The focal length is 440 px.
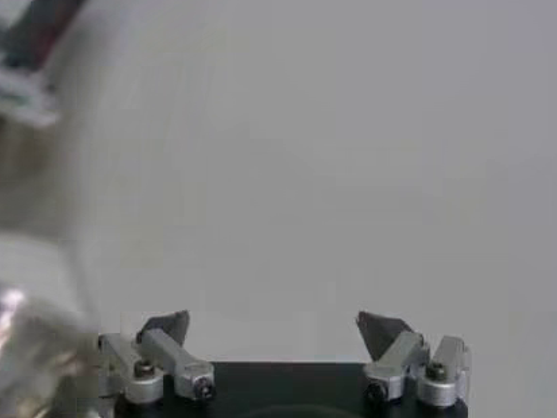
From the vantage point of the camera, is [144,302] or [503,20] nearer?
[503,20]

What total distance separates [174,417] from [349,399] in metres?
0.058

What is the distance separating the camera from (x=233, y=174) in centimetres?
62.7

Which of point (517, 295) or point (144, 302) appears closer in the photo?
point (517, 295)

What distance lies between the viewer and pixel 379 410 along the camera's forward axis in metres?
0.145

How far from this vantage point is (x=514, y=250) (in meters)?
0.363

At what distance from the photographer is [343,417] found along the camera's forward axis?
0.137 metres

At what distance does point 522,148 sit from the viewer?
1.242 ft

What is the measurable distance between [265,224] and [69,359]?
0.269 meters

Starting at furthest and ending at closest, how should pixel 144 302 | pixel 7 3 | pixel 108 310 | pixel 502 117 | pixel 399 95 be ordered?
pixel 7 3, pixel 108 310, pixel 144 302, pixel 399 95, pixel 502 117

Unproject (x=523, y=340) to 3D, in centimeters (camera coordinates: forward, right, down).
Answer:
(34.3, 18.6, 10.0)

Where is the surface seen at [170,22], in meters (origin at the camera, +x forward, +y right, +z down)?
(0.881, -0.219, -0.375)

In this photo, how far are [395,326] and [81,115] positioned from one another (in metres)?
1.055

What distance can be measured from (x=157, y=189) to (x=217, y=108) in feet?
0.584

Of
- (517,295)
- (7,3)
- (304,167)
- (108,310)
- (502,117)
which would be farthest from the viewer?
(7,3)

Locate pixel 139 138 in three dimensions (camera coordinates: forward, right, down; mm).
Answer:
(839, -269, -136)

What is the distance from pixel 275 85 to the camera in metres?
0.617

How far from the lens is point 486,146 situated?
0.400 m

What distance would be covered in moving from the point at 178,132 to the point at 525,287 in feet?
1.886

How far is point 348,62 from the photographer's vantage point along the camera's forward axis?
53.8cm

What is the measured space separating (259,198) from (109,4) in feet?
2.631

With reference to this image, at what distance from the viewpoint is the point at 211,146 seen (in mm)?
680

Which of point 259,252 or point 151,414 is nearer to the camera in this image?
point 151,414
